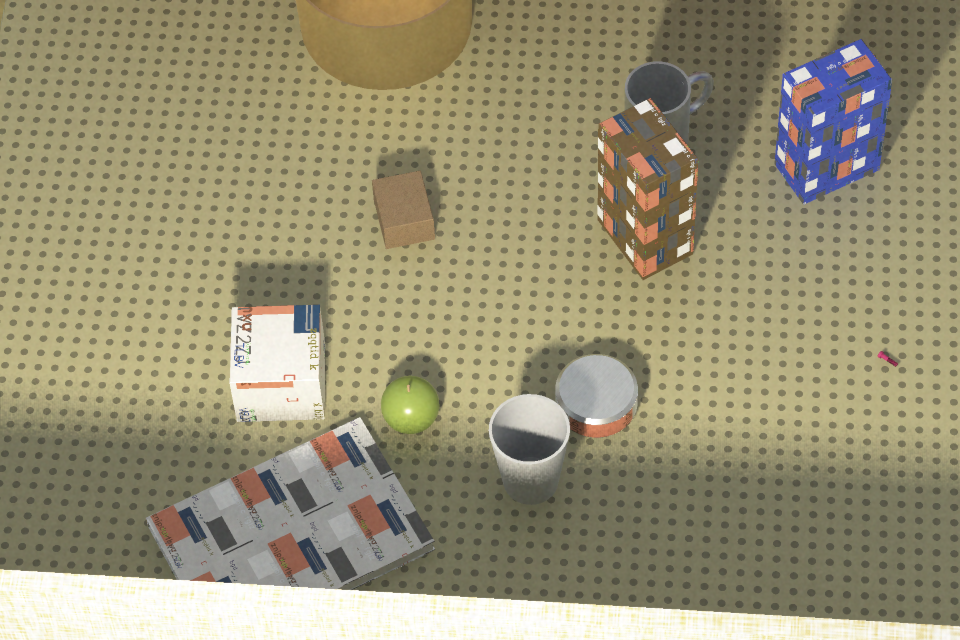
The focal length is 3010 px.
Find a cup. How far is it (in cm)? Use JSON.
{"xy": [529, 446], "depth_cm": 307.4}
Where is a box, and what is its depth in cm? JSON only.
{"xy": [646, 188], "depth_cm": 306.1}
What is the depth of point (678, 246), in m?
3.189
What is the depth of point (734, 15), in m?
3.392
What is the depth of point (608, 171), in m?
3.140
